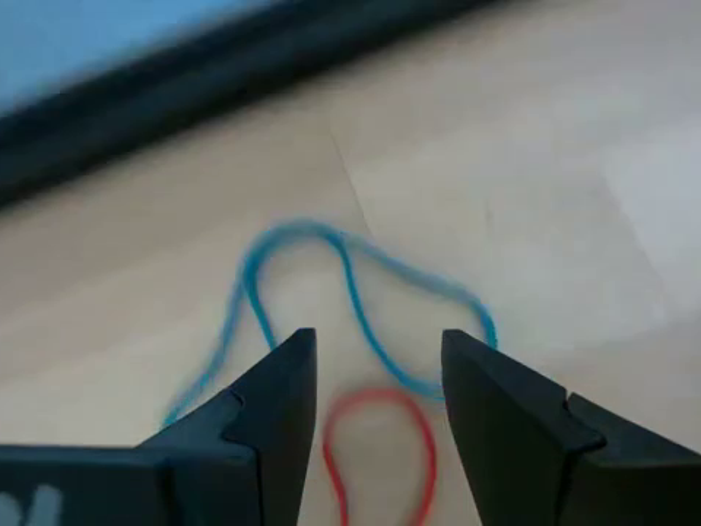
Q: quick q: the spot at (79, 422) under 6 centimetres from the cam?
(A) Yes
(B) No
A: B
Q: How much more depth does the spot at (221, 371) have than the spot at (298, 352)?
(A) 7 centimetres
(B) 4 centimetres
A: B
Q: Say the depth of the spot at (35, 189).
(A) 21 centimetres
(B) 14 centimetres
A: B
